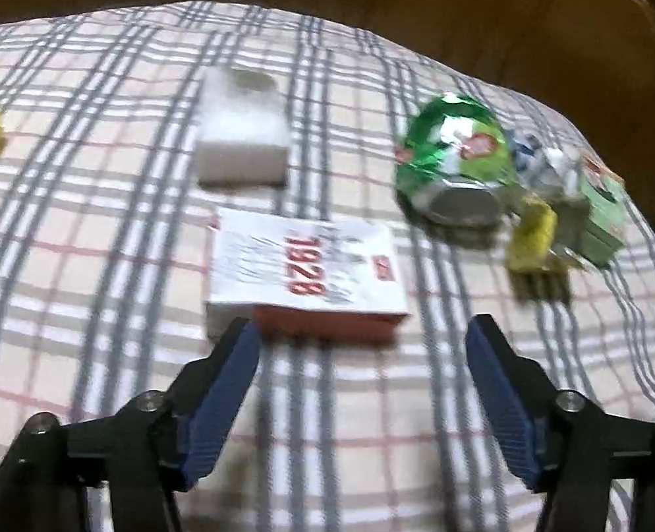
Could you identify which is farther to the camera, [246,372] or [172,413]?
[246,372]

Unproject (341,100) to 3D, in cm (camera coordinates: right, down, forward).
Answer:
(0.9, -12.4, 28.9)

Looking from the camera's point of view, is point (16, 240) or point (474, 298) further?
point (474, 298)

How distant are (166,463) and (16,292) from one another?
146 millimetres

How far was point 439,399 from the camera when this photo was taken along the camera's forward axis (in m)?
0.178

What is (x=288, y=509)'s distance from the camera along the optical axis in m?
0.138

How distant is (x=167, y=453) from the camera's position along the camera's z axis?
0.070m

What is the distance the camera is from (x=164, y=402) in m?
0.080

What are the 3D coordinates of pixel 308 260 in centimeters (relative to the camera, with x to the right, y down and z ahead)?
(-0.8, -0.2, 17.2)

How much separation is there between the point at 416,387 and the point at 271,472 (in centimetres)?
7.6

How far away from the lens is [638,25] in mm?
470

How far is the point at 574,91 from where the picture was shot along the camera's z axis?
0.645m

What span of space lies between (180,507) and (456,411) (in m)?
0.127

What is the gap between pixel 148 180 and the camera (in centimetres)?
20.6

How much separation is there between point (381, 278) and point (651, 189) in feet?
2.451

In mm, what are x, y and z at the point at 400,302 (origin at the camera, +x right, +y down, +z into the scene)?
(31, 16, 171)

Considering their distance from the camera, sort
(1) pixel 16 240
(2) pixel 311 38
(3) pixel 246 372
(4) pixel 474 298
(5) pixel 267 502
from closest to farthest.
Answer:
(3) pixel 246 372 → (5) pixel 267 502 → (1) pixel 16 240 → (4) pixel 474 298 → (2) pixel 311 38

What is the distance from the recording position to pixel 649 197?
1.988 ft

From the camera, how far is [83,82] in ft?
0.773

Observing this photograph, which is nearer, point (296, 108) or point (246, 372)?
point (246, 372)

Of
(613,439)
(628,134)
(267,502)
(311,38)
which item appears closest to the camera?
(613,439)

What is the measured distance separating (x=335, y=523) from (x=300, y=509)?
1.5 centimetres

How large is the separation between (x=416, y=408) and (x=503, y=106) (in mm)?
307
